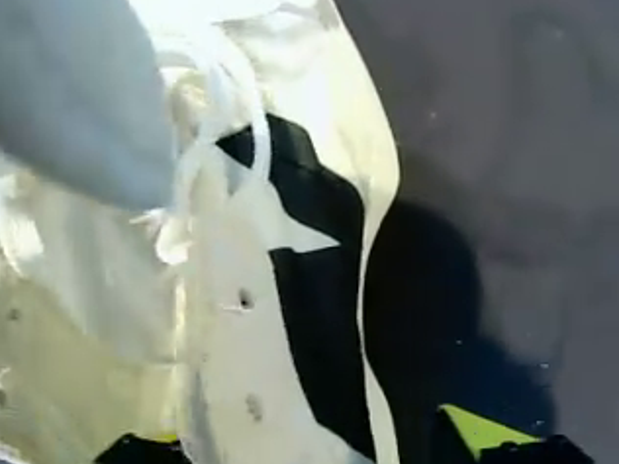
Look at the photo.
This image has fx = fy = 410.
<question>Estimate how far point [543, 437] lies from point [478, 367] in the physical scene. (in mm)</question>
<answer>approx. 48 mm</answer>
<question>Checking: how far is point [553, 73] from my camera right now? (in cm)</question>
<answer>approx. 14.7 cm</answer>
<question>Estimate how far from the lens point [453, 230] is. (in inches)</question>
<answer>approx. 6.0 in</answer>
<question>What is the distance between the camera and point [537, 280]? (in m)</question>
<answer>approx. 0.146 m</answer>
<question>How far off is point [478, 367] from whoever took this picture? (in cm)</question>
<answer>approx. 14.9 cm</answer>
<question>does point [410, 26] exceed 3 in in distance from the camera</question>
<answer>yes</answer>
